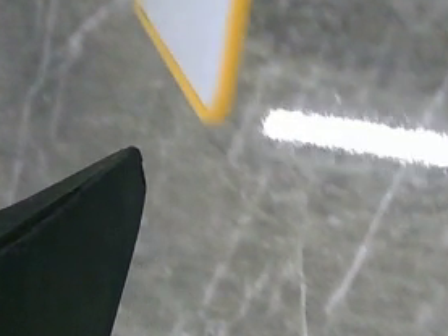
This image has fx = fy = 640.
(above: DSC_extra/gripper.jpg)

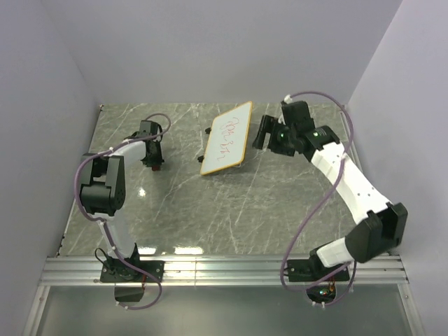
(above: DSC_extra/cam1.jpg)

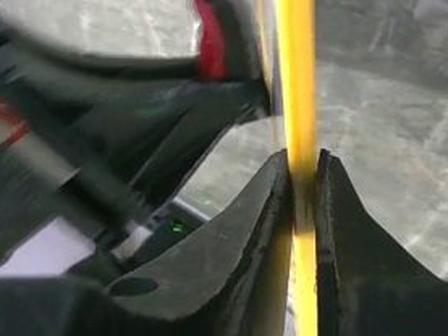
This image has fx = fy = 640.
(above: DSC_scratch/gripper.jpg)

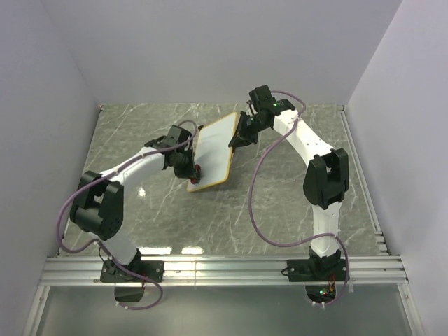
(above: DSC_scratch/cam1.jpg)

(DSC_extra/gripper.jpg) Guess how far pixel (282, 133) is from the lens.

40.6 centimetres

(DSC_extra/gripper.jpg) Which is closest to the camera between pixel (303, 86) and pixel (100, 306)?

pixel (100, 306)

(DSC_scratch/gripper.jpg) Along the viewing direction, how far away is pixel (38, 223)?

27.9 centimetres

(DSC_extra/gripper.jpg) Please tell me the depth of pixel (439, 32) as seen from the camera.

33.2 centimetres

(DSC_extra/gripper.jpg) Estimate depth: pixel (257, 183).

42.8 centimetres

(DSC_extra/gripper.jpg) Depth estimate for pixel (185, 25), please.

27.5 centimetres

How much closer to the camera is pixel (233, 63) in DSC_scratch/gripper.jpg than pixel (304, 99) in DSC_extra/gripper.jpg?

10.2 centimetres

